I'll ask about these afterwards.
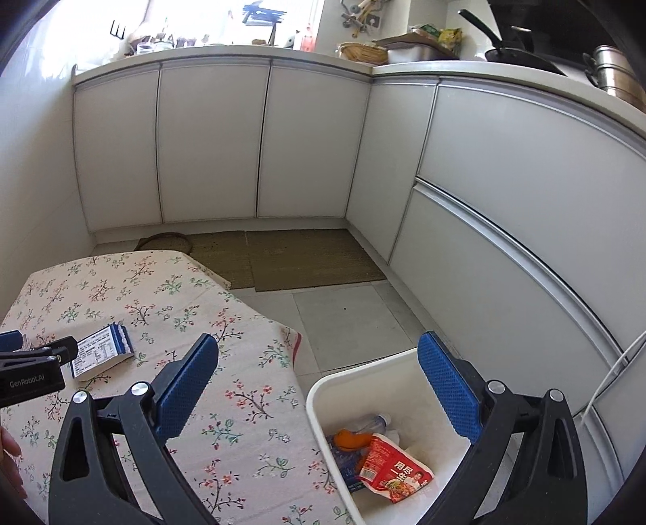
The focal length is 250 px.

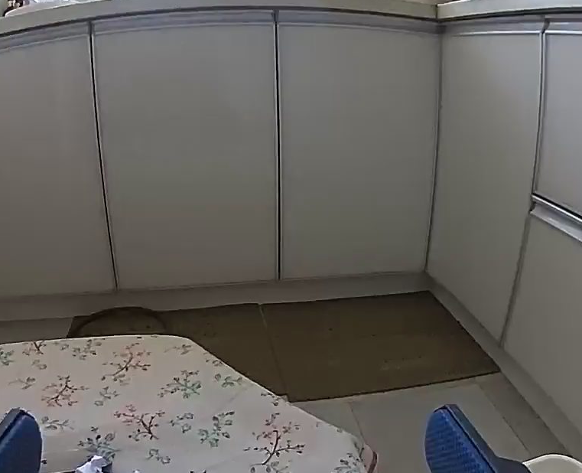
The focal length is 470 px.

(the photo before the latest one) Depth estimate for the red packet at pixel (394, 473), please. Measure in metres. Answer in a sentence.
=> From where the picture was taken, the red packet at pixel (394, 473) is about 0.297 m away.
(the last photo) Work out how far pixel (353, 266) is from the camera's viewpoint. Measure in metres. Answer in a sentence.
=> The camera is separated from pixel (353, 266) by 1.205 m.
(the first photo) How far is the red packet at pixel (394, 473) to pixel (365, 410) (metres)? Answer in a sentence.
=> The estimated distance from pixel (365, 410) to the red packet at pixel (394, 473) is 0.133 m.
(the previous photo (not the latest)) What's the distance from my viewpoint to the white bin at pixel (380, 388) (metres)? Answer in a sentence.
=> From the lens, the white bin at pixel (380, 388) is about 0.332 m away.
